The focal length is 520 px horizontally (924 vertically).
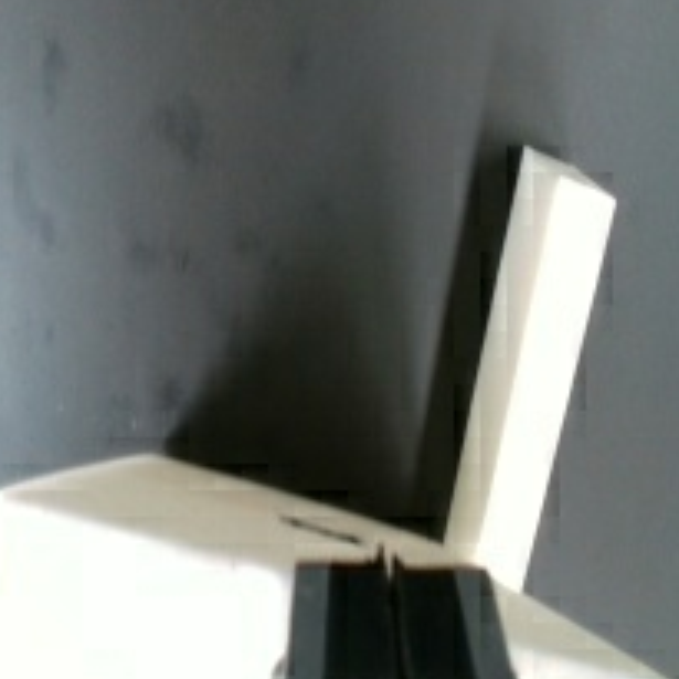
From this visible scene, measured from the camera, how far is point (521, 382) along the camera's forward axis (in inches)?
7.14

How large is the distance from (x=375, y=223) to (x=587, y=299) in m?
0.075

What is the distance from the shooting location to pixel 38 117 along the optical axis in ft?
0.589

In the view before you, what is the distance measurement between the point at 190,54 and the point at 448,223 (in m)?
0.098

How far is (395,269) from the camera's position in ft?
0.654

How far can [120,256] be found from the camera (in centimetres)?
19.2

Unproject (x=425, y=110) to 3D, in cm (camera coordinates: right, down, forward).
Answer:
(3.1, -4.6, 18.7)

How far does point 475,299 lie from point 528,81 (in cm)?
4.9

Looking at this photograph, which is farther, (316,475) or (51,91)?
(316,475)

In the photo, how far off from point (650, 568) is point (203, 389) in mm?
204

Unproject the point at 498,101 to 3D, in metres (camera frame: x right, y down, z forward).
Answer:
(0.058, -0.049, 0.188)

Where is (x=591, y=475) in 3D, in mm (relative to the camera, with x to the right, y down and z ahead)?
(109, 33, 225)

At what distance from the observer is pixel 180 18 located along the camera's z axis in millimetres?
176

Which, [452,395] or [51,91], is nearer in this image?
[51,91]

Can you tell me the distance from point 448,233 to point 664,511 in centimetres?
12.8

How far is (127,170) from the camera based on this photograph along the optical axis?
0.608 feet

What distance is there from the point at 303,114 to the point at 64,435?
115 millimetres

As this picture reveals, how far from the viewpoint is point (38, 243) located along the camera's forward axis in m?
0.189

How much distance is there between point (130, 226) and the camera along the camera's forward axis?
189 mm

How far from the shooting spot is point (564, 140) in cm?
19.3
